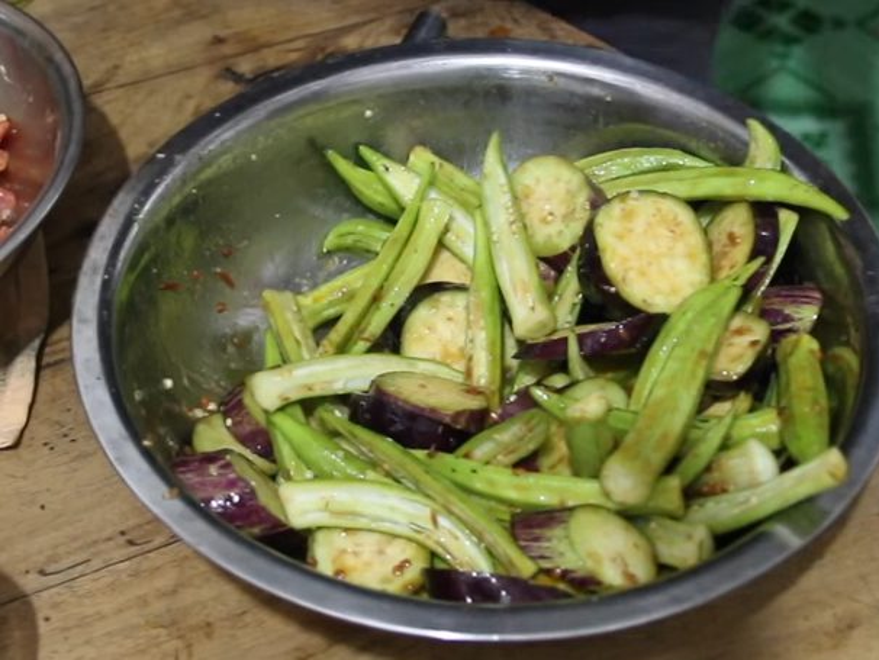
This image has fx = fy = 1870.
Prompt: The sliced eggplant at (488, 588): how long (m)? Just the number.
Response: 0.061

